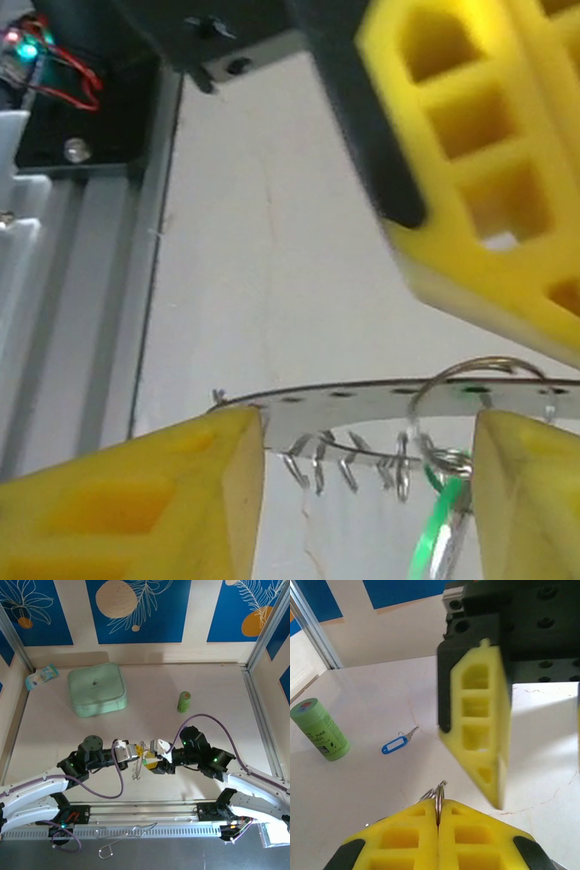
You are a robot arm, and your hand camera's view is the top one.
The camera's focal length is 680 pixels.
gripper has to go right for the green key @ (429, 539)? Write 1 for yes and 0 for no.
1
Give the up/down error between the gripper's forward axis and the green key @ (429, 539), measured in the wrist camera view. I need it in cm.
Down: 14.8 centimeters
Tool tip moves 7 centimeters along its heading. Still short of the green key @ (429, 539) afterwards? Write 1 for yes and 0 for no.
1
